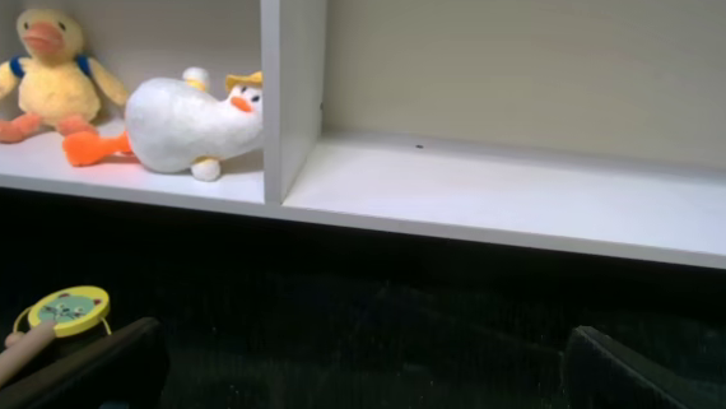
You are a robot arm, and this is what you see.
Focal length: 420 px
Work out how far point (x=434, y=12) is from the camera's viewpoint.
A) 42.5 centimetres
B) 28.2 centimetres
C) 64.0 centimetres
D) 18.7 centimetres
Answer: A)
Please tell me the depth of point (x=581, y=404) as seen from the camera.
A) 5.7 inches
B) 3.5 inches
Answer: B)
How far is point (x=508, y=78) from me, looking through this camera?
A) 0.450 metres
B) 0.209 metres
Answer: A)
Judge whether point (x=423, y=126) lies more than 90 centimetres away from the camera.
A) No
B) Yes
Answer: A)
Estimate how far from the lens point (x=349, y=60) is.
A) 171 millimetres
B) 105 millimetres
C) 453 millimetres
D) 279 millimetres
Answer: C)
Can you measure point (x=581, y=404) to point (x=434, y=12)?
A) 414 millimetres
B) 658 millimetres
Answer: A)
